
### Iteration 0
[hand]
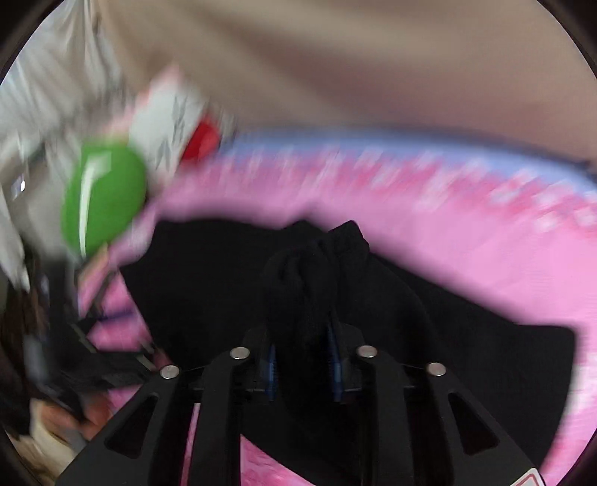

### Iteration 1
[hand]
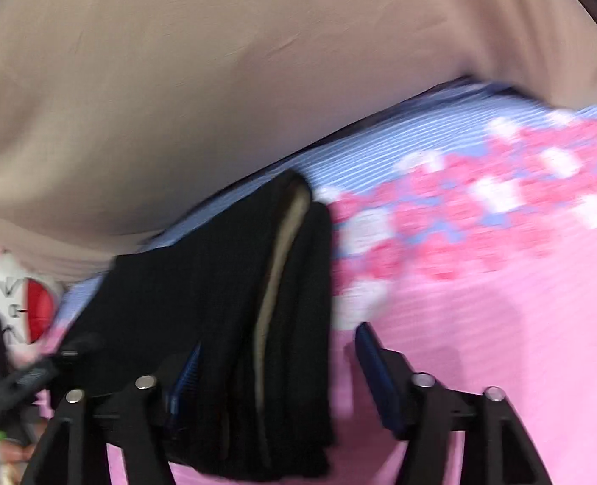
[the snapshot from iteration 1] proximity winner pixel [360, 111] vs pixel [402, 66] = pixel [402, 66]
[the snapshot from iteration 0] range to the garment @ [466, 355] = 4.9 inches

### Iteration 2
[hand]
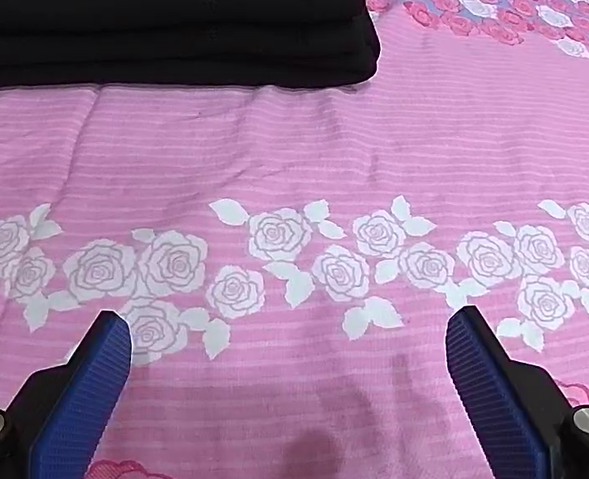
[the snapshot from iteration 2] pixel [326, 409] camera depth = 5.8 inches
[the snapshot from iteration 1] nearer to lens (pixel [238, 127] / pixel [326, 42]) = pixel [326, 42]
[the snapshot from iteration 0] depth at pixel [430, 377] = 2.3 inches
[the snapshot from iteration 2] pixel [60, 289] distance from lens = 6.3 inches
